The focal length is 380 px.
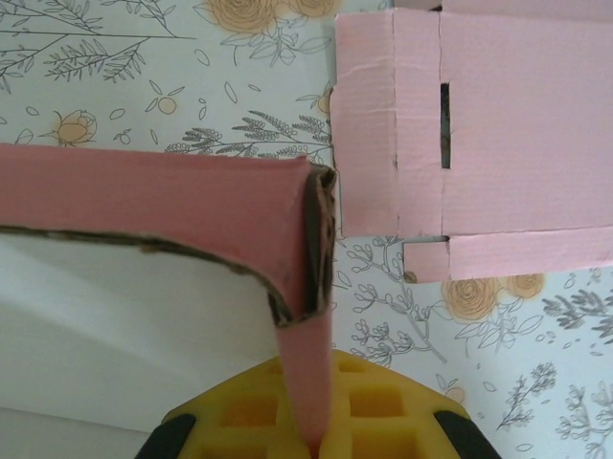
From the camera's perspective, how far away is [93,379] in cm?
17.2

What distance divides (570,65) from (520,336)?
0.572 feet

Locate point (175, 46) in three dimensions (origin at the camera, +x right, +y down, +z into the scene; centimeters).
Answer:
(-7.4, -10.1, 20.4)

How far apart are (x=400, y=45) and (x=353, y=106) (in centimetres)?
4.2

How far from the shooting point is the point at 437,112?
217 mm

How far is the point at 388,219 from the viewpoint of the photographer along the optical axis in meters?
0.22

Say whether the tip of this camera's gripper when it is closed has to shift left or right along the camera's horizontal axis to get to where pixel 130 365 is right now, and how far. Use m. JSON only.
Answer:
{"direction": "left", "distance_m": 0.084}

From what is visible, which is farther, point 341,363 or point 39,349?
point 39,349

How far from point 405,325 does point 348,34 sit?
171mm

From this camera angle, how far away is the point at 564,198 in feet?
0.78

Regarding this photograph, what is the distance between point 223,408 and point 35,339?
0.475 ft

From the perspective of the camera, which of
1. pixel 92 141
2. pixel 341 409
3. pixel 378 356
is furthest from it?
pixel 378 356

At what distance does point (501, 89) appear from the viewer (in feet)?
0.74

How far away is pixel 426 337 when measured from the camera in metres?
0.22

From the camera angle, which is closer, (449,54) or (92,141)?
(92,141)

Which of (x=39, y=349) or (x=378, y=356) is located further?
(x=378, y=356)

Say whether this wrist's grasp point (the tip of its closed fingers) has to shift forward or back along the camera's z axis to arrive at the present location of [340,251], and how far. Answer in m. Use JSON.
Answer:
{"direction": "forward", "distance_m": 0.122}

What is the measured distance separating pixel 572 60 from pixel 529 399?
216mm

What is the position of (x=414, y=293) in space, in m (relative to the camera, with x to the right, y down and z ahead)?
(0.063, 0.038, 0.223)

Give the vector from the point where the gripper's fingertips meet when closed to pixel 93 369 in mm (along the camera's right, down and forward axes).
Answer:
(-101, 29, 77)

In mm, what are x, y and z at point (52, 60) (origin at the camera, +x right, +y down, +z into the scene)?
(-133, -87, 191)

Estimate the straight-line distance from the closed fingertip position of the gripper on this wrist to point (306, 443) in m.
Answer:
0.04

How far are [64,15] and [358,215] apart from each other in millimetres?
189

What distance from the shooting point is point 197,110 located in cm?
20.4

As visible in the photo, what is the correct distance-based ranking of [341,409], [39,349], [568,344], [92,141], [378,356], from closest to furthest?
[341,409]
[39,349]
[92,141]
[378,356]
[568,344]

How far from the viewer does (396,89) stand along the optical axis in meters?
0.21

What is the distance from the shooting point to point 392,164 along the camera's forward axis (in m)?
0.21
